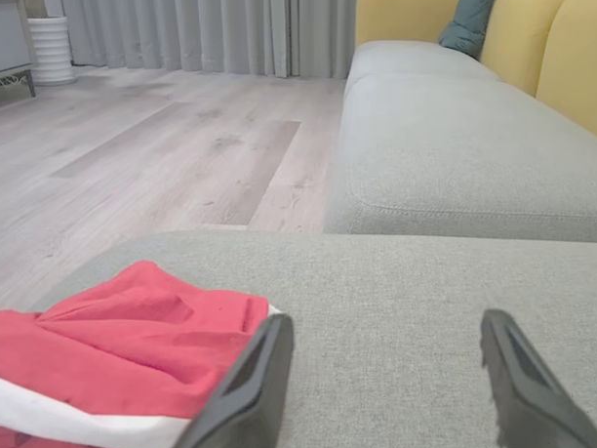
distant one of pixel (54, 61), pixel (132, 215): pixel (54, 61)
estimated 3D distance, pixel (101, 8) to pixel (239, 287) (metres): 4.0
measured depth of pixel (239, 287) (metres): 0.4
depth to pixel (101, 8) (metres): 3.8
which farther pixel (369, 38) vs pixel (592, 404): pixel (369, 38)
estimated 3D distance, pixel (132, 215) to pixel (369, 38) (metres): 1.9
